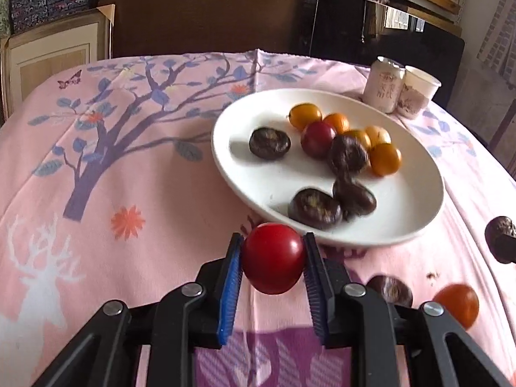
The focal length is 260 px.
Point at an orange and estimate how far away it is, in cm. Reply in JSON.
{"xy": [457, 304], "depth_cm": 13.7}
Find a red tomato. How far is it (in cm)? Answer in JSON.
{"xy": [274, 258], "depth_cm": 9.9}
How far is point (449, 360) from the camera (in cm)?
4.1
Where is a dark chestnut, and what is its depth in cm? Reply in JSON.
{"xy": [390, 289], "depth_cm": 16.5}
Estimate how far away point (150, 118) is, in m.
0.306
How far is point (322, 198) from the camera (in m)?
0.206
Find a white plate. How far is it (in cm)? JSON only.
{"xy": [424, 178], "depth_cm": 26.7}
